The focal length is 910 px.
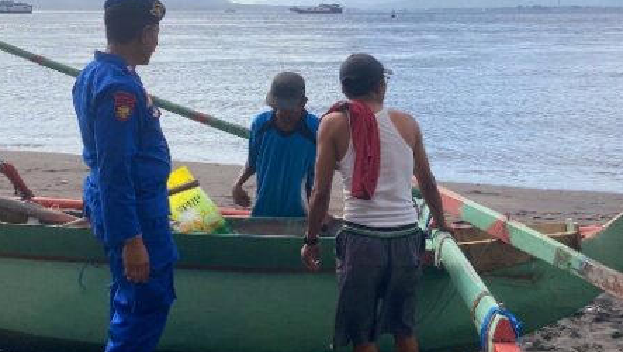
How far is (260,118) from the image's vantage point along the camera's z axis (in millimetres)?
5020

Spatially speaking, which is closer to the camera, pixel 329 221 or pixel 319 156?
pixel 319 156

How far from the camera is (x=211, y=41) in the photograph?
57.6 m

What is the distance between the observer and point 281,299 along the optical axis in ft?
14.9

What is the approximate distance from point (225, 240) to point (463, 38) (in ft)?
186

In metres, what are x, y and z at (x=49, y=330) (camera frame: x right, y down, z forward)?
(-1.37, 0.81, 4.79)

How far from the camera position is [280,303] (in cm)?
454

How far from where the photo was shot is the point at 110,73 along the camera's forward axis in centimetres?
346

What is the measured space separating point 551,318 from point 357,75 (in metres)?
1.81

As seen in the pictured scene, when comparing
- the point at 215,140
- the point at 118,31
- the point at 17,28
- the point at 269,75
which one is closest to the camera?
the point at 118,31

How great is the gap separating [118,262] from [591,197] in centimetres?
899

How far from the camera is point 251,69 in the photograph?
32.9 meters

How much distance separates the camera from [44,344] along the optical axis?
4884 millimetres

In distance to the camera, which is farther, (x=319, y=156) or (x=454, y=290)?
(x=454, y=290)

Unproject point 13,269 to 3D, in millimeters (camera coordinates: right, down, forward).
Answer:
(-1533, 481, 4691)

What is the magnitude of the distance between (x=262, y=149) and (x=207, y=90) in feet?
68.2

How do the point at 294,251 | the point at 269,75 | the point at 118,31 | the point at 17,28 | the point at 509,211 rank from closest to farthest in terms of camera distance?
the point at 118,31 < the point at 294,251 < the point at 509,211 < the point at 269,75 < the point at 17,28

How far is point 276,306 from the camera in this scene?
4545 millimetres

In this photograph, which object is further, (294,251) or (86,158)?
(294,251)

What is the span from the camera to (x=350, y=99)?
12.7 ft

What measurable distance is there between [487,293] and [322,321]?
3.78 feet

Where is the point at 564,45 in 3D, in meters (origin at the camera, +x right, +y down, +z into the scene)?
(13.53, -6.95, 48.65)

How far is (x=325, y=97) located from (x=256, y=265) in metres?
19.3
